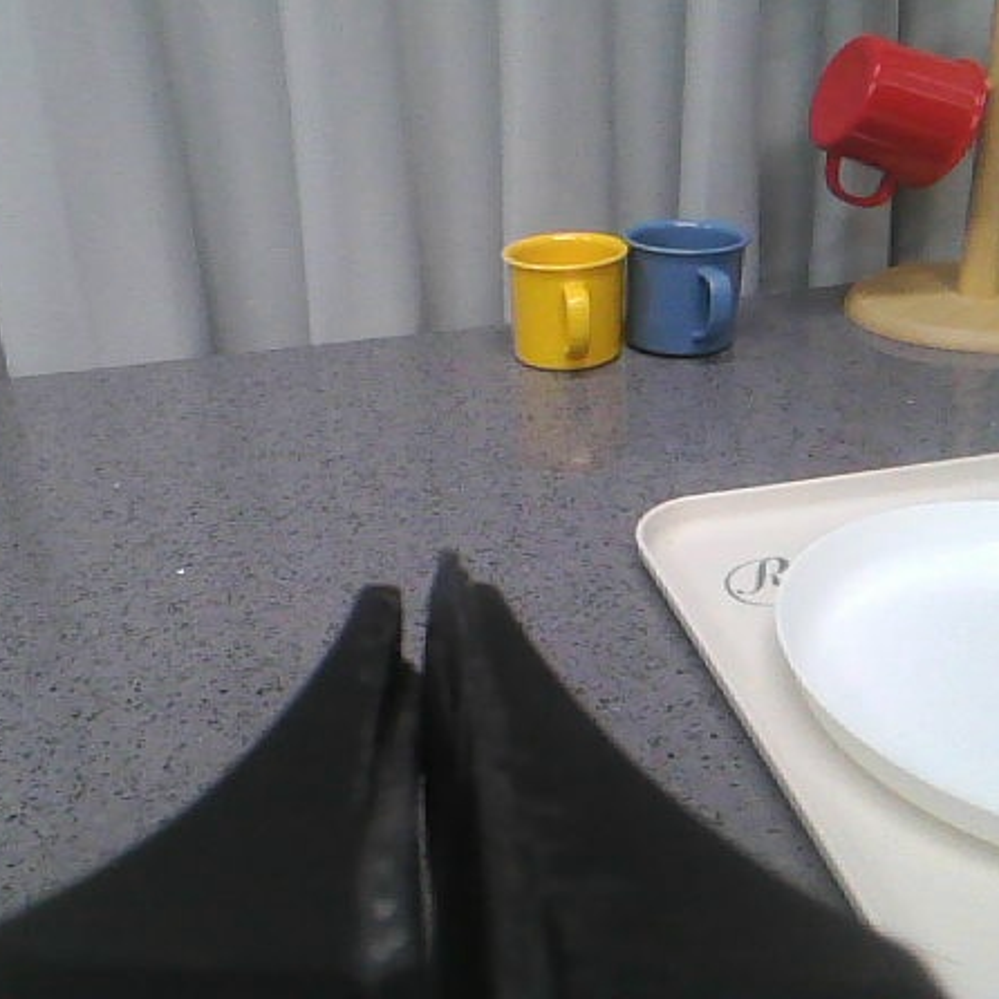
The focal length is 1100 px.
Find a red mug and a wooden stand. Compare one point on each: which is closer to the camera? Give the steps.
Red mug: at (897, 108), depth: about 61.5 cm
Wooden stand: at (982, 303), depth: about 69.7 cm
Comparison: 61.5 < 69.7
Closer: red mug
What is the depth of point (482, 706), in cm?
9.0
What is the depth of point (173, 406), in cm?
66.8
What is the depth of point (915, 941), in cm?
28.4
